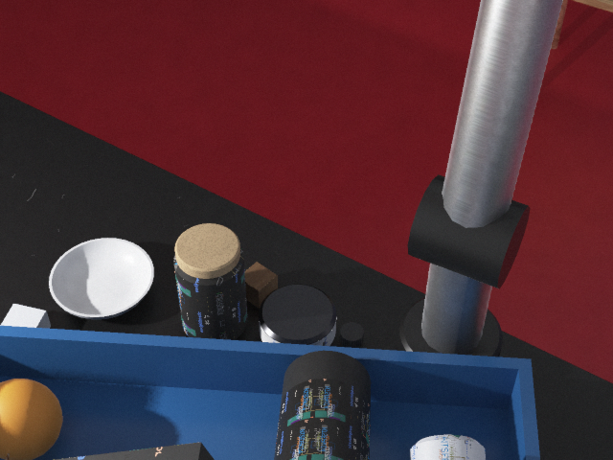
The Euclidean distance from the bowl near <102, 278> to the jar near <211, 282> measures 20.1 cm.
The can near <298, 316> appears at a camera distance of 109.4 cm.
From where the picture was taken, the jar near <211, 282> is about 102.7 cm away.
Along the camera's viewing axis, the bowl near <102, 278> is 117.1 cm out.
